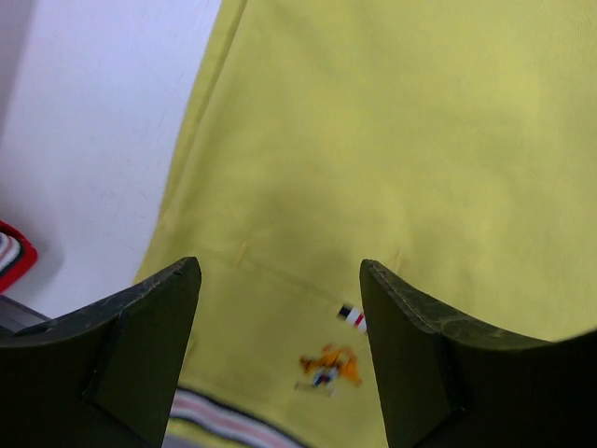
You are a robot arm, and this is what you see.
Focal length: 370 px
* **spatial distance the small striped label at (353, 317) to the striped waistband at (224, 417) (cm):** 9
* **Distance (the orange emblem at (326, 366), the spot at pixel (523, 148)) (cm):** 16
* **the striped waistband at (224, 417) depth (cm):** 21
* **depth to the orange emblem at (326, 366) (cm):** 21
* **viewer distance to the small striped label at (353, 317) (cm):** 21
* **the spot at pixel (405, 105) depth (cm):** 18
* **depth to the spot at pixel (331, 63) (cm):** 18
